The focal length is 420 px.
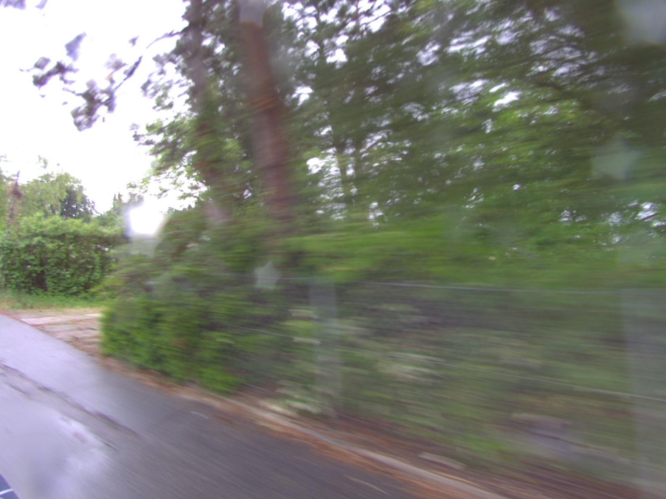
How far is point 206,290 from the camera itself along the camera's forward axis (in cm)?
475

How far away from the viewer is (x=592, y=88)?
242 centimetres

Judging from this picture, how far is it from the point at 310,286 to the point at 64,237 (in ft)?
44.1

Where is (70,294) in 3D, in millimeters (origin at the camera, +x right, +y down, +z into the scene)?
(-8809, 1478, 13602)

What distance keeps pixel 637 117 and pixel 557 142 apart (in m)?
0.46

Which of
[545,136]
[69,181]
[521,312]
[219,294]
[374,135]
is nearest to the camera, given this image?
[374,135]

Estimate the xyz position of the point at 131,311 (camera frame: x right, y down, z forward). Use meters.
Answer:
(-6.38, 1.90, 12.91)

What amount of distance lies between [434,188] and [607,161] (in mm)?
986

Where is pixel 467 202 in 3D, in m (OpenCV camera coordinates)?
(0.93, -0.32, 3.00)

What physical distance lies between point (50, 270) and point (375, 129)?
14438mm

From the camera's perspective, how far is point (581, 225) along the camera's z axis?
263 cm

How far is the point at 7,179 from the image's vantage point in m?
19.1

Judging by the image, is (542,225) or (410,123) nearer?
(410,123)

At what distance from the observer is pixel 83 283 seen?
1382 centimetres

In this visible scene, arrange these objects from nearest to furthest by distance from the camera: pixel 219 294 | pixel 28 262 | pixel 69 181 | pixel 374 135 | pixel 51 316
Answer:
pixel 374 135 < pixel 219 294 < pixel 51 316 < pixel 28 262 < pixel 69 181

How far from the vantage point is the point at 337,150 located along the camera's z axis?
3.33 m

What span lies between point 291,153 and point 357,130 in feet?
5.50

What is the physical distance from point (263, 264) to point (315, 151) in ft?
4.15

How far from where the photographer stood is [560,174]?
104 inches

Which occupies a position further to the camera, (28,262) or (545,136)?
(28,262)

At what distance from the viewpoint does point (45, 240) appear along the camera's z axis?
13.4 m

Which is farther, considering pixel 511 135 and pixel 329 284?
pixel 329 284

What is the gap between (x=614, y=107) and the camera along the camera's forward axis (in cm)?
246
